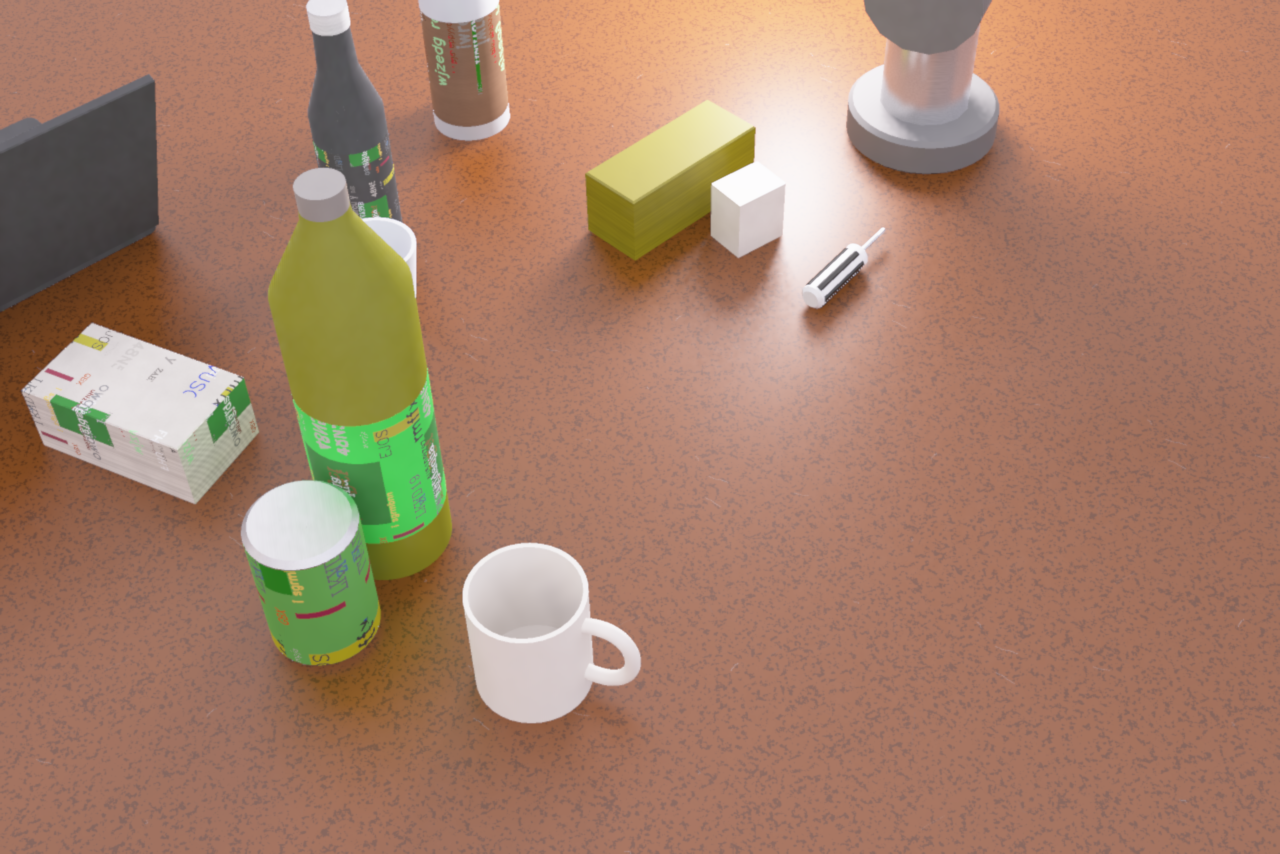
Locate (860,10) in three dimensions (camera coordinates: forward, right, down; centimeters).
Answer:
(160.3, 22.1, -41.7)

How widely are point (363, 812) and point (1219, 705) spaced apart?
1.801 ft

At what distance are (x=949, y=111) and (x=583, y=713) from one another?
666 millimetres

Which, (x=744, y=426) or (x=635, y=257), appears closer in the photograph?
(x=744, y=426)

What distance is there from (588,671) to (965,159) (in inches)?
25.01

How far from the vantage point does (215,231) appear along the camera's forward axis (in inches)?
54.41

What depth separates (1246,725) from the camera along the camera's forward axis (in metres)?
1.021

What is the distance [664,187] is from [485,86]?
0.726 feet

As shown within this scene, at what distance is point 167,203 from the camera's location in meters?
1.410

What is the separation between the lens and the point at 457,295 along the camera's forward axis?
131.9cm

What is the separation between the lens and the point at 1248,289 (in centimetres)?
130.6

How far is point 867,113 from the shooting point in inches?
56.05

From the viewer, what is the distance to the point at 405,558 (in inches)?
43.45

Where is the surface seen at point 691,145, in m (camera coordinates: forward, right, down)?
(1.350, 0.043, -0.237)

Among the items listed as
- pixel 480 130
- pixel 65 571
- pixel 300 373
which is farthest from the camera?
pixel 480 130

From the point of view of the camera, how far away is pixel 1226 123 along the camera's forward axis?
4.796 ft

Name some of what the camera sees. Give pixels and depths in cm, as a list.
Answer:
- box [142,412]: 114.9 cm
- mug [530,609]: 106.8 cm

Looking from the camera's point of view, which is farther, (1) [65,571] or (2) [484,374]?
(2) [484,374]
